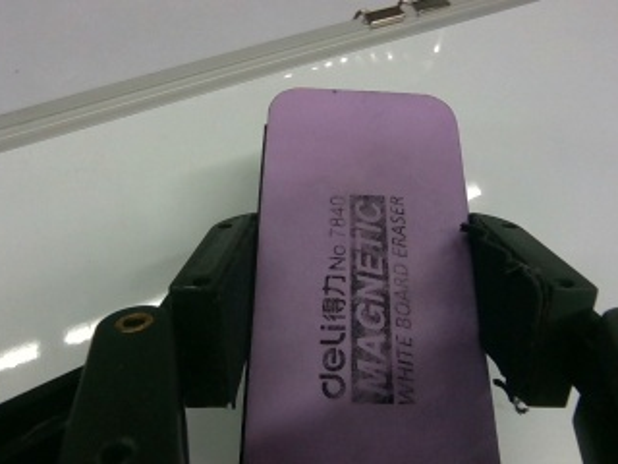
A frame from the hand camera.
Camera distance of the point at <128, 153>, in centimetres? 16.5 cm
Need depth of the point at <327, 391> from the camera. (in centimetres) 7.8 cm
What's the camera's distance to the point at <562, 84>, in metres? 0.186 m
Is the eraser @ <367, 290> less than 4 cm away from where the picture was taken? No
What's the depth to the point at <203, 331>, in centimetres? 6.9 cm
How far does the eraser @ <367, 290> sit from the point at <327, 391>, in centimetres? 2.1 cm
